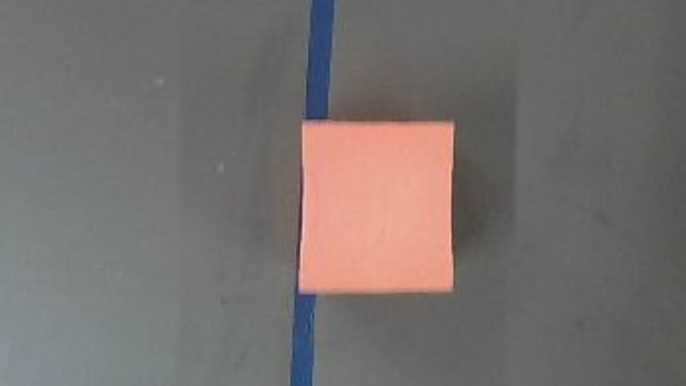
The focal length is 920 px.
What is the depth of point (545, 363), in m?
0.421
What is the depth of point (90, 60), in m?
0.396
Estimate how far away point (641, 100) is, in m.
0.406
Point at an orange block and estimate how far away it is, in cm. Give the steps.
Location: (374, 178)
Edge pixels: (375, 124), (375, 291)
Span in pixels = 291 - 124 = 167 px
Real span ≈ 6.3 cm
Distance = focal length * real span / span in pixels = 920 * 6.3 / 167 = 34.7 cm
